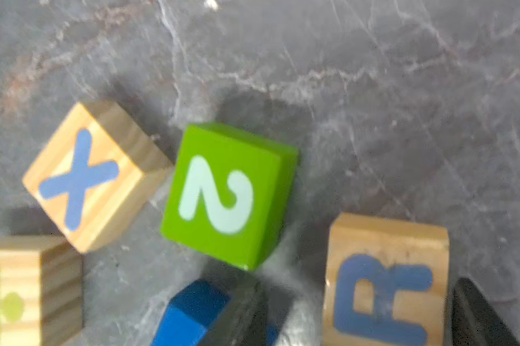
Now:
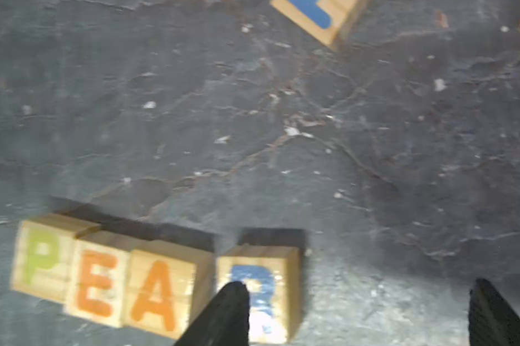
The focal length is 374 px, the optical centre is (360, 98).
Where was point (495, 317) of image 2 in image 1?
on the gripper
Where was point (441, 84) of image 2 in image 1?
out of view
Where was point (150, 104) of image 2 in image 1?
out of view
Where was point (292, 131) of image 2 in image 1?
out of view
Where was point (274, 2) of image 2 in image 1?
out of view
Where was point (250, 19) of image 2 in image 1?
out of view
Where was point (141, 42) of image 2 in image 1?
out of view
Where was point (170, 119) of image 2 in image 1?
out of view
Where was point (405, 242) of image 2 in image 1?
out of view
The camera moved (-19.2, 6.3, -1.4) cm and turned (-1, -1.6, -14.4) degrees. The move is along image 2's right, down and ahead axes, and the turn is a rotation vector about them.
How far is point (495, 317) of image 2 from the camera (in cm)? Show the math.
Same point in image 1: it moves with the camera, so can't triangulate
Estimated depth ≈ 8.0 cm
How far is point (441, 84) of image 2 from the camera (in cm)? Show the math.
Same point in image 1: out of view, so can't triangulate
Estimated depth ≈ 15.1 cm
